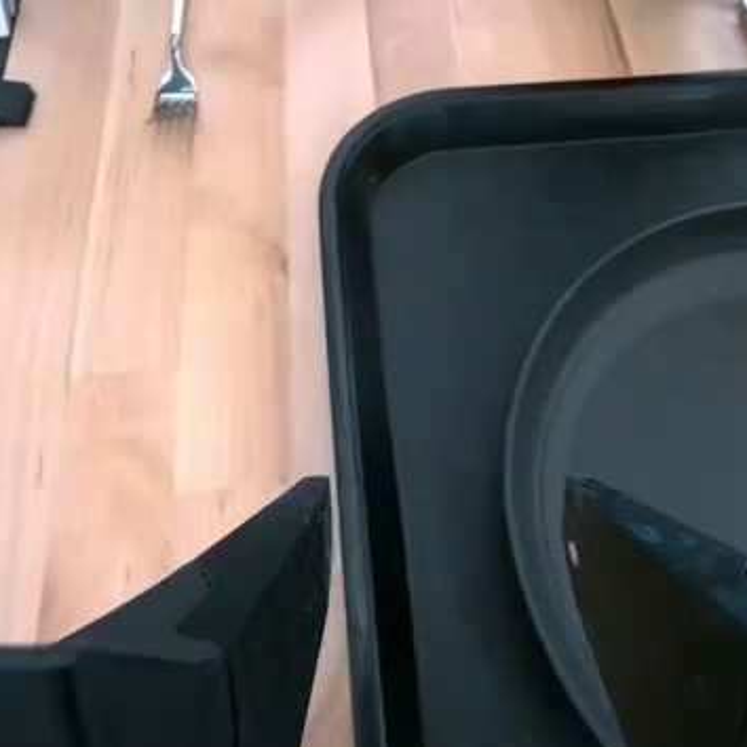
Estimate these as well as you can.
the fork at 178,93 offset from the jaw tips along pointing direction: 297 millimetres
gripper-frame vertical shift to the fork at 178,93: up 73 millimetres
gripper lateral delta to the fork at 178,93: left 124 millimetres
